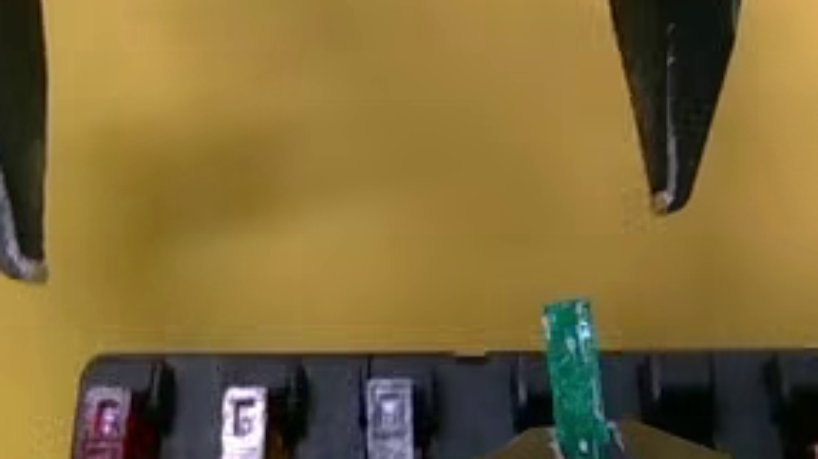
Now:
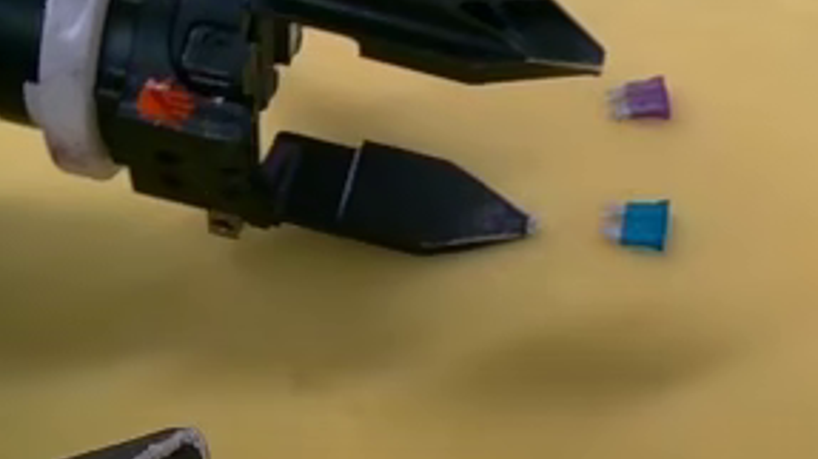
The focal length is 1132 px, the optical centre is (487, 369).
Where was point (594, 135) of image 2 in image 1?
out of view
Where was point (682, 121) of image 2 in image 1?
out of view
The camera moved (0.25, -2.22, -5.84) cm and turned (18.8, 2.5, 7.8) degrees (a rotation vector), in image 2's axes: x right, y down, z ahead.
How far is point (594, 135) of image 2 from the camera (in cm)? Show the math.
In image 1: out of view, so can't triangulate
Depth ≈ 34.9 cm
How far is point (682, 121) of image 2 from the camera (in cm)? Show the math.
In image 1: out of view, so can't triangulate
Depth ≈ 35.5 cm
